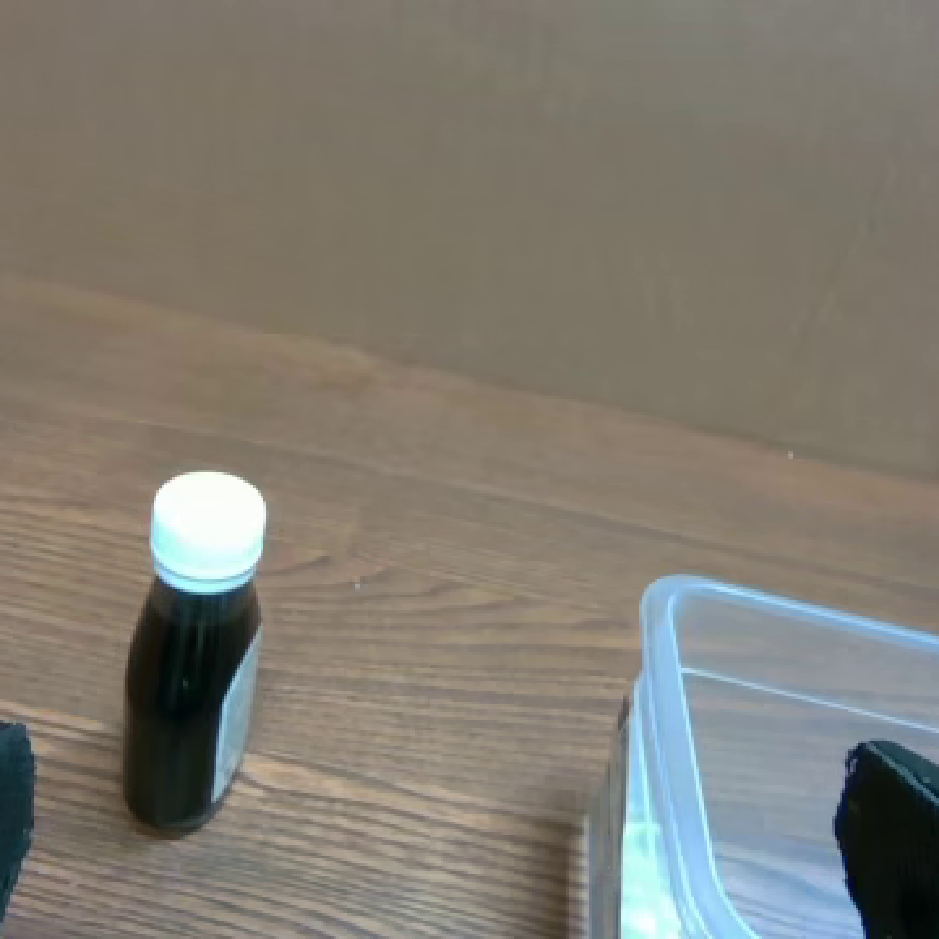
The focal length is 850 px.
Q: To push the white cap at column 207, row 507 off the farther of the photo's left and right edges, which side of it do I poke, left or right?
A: left
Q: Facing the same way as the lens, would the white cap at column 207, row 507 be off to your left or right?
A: left
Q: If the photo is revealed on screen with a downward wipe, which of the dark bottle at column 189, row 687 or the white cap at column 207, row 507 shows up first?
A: the white cap
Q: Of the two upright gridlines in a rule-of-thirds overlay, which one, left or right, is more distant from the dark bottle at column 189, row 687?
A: right
